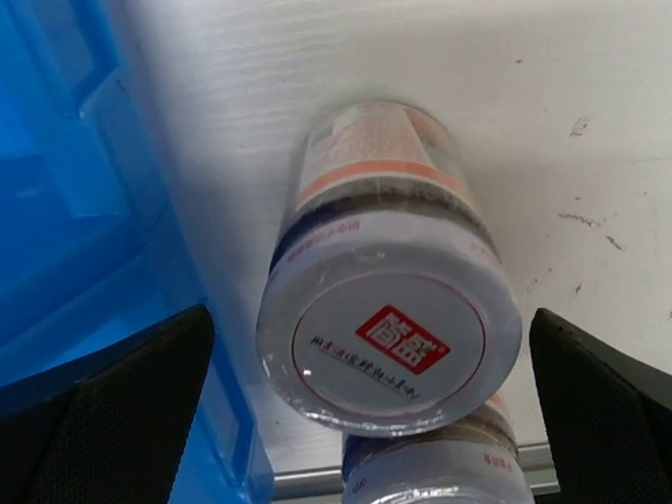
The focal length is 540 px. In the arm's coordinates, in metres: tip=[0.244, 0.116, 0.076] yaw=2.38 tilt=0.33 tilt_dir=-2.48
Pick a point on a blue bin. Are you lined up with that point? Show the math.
Blue bin: at (72, 259)
Spot straight below the gripper: (370, 320)
Offset right in the image ~ -0.074 m
Offset up in the image ~ 0.024 m
Image right, in the arm's axes = (cos(yaw), sin(yaw)) = (cos(2.38), sin(2.38)) = (-0.724, 0.690)
Image up, in the arm's axes = (-sin(yaw), cos(yaw)) = (-0.690, -0.724)
Move = offset right * image right + offset up * image up = -0.074 * (-0.724, 0.690) + 0.024 * (-0.690, -0.724) = (0.037, -0.068) m
Target = tip + move = (0.244, 0.116) + (0.037, -0.068) = (0.281, 0.048) m
Distance to move = sqrt(0.037**2 + (-0.068)**2) = 0.077 m
Lined up (within 0.02 m)? 0.077 >= 0.02, so no
